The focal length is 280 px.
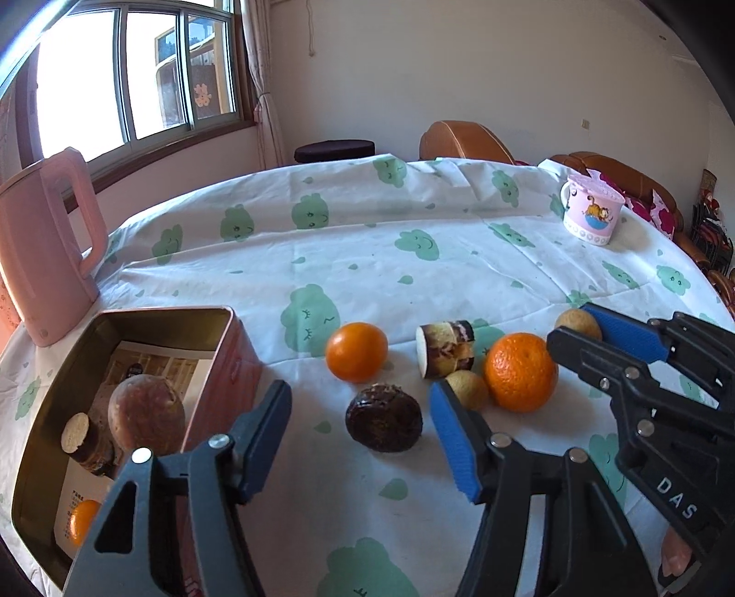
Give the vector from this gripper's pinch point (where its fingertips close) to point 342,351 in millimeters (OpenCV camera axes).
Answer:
(-9, -15, 22)

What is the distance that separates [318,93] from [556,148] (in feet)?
7.108

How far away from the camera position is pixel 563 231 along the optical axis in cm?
32.3

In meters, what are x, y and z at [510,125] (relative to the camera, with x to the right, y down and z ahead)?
(1.293, -1.626, 1.747)

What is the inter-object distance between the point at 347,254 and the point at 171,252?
8.68 inches

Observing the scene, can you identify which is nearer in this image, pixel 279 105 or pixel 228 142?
pixel 228 142

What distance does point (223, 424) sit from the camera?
11.7 cm

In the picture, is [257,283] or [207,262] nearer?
[257,283]

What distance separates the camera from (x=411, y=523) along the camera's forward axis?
0.101 meters

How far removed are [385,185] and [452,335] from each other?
0.254 m

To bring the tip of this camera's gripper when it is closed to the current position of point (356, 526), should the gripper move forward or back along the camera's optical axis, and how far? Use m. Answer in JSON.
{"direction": "back", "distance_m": 0.029}

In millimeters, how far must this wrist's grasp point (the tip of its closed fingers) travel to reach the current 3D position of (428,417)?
46

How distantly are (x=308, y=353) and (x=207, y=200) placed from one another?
0.866 ft

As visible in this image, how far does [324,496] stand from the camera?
0.373ft

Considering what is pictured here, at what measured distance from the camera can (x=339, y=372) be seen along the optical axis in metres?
0.154

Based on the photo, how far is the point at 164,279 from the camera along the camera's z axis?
0.822ft

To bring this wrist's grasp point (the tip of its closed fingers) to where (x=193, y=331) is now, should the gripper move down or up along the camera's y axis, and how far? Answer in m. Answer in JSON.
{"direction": "up", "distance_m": 0.023}

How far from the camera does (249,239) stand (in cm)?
29.8

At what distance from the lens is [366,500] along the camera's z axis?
11.2cm

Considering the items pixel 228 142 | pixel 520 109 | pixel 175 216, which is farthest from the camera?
pixel 520 109

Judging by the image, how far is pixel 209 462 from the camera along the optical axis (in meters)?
0.061

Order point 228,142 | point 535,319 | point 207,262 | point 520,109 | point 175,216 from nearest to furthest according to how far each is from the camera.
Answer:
point 535,319, point 207,262, point 175,216, point 228,142, point 520,109

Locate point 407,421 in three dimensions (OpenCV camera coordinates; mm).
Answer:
(21, 47, 116)

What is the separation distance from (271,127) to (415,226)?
211.6cm

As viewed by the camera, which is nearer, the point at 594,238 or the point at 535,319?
the point at 535,319

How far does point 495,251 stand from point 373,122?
2264mm

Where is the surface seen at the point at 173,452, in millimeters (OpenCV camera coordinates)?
(-101, 75, 114)
